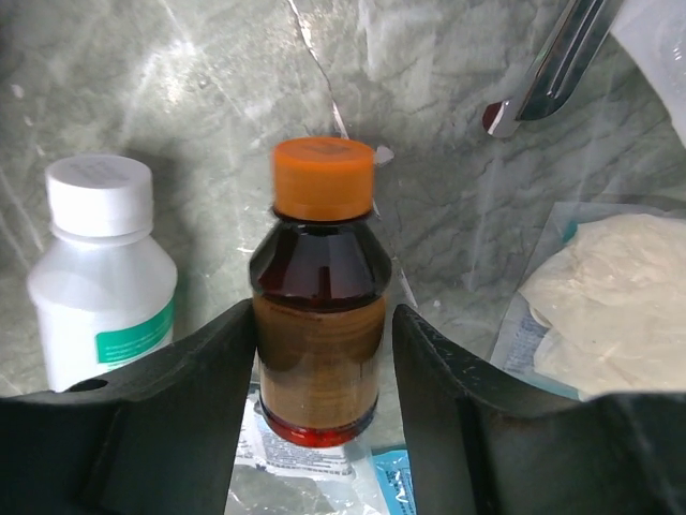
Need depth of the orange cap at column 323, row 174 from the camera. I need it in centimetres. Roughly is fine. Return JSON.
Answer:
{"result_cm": 11}
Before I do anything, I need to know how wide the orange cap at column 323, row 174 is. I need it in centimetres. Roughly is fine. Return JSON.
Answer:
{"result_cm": 3}
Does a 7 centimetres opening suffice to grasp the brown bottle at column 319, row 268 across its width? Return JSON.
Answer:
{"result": true}
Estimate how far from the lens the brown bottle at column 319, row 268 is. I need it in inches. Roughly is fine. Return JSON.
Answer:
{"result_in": 5}
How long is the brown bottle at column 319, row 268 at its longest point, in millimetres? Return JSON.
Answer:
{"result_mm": 99}
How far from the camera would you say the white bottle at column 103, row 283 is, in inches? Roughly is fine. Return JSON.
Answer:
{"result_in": 5}
